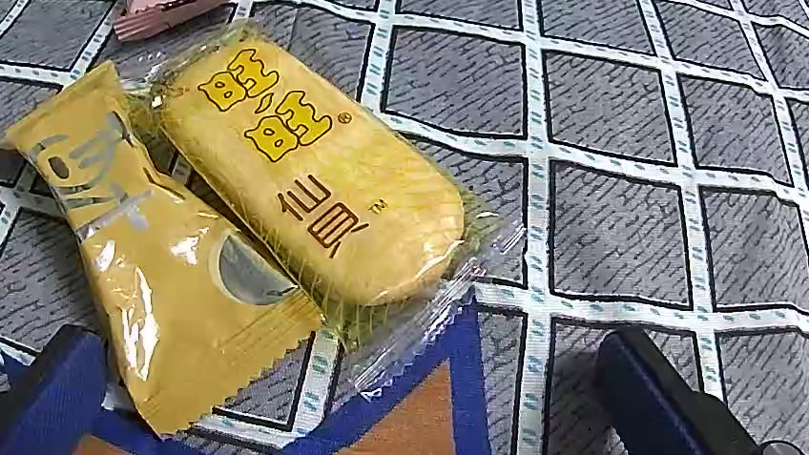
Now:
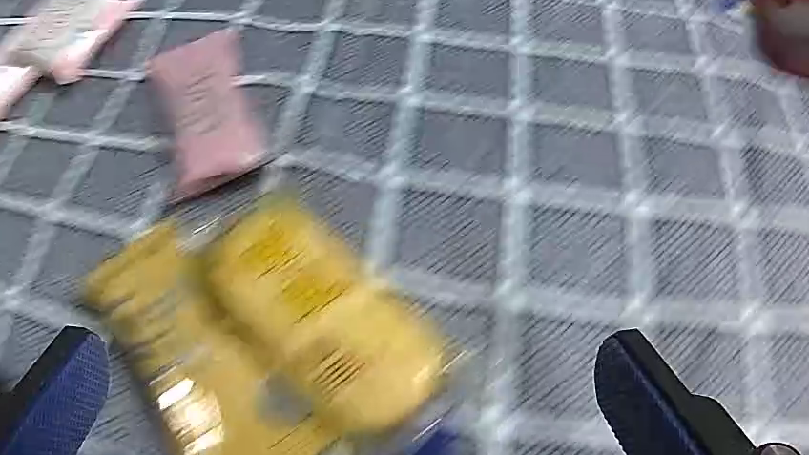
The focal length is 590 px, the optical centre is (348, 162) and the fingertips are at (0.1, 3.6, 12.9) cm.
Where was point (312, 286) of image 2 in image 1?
[291, 120]
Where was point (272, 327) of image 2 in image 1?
[239, 169]
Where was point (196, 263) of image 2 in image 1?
[141, 100]
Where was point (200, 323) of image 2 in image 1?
[144, 167]
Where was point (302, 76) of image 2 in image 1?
out of view
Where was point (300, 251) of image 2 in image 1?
[276, 81]
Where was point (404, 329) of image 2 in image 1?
[414, 173]
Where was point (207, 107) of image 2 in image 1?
out of view
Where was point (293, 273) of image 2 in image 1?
[266, 106]
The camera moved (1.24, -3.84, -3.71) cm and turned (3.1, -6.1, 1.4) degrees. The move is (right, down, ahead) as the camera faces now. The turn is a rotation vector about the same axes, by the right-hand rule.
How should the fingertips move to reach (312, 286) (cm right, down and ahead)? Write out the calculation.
Same point in image 1: (291, 120)
Lens distortion: small
With the camera's turn undone = (291, 120) rotated by (-3.1, 6.1, -1.4) degrees = (353, 153)
Shift in y = 153 − 286 = -133 px
Pixels from centre = 153 − 162 = -9 px
Depth = (focal length × move down − pixels from centre × move ahead) / shift = (590 × (-3.84) − (-9) × (-3.71)) / (-133) = (-2265.6 − 33.39) / (-133) = -2298.99 / (-133) = 17.3 cm
Right of the camera = (x − centre x) × depth / focal length = (312 − 348) × 17.3 / 590 = -1.1 cm
Down from the camera = (y − centre y) × depth / focal length = (286 − 162) × 17.3 / 590 = 3.6 cm
From the fingertips = (right, down, depth) − fingertips = (-1.1, 3.6, 17.3) − (0.1, 3.6, 12.9) = (-1.2, 0.0, 4.4) cm
Is that point where the fingertips would close? no
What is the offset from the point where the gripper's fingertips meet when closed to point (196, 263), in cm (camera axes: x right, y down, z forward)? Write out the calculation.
Same point in image 1: (141, 100)
Lens distortion: small
With the camera's turn undone = (141, 100) rotated by (-3.1, 6.1, -1.4) degrees = (209, 138)
Shift in y = 138 − 263 = -125 px
Pixels from centre = 138 − 162 = -24 px
Depth = (focal length × move down − pixels from centre × move ahead) / shift = (590 × (-3.84) − (-24) × (-3.71)) / (-125) = (-2265.6 − 89.04) / (-125) = -2354.64 / (-125) = 18.8 cm
Right of the camera ≈ -5.1 cm
Down from the camera ≈ 3.3 cm
From the fingertips = (right, down, depth) − fingertips = (-5.1, 3.3, 18.8) − (0.1, 3.6, 12.9) = (-5.2, -0.3, 5.9) cm
Is that point where the fingertips would close? no
